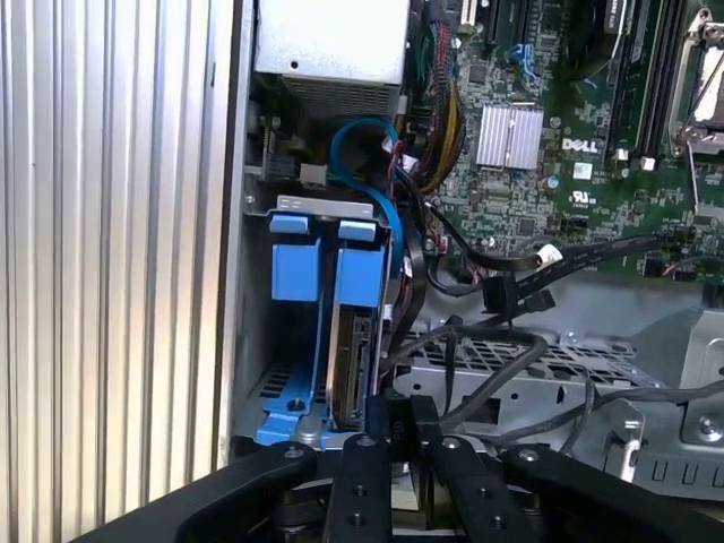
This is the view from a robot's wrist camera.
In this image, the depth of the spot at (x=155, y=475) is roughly 39.6 cm.
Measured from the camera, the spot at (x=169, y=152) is 35.7 cm away.
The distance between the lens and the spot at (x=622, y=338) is 36.2 cm.
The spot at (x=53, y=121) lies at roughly 35.5 cm from the camera.
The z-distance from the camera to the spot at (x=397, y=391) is 27.4 cm.
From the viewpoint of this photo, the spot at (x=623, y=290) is 35.4 cm away.
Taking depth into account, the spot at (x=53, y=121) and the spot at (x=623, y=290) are 47.6 cm apart.
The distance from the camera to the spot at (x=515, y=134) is 31.9 cm.
